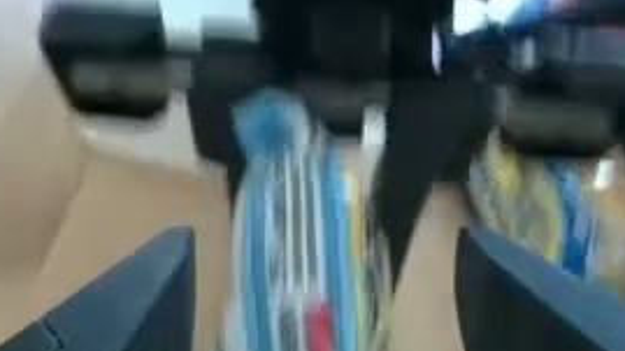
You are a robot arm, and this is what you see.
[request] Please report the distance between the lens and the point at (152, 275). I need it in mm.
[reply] 87 mm
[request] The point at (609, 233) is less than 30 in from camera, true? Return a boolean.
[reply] true
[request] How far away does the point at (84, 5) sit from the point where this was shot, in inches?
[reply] 8.6 in
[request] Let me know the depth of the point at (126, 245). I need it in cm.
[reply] 34.8 cm
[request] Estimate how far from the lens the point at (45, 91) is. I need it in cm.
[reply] 39.5 cm
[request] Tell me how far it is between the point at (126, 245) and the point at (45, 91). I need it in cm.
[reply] 10.7 cm
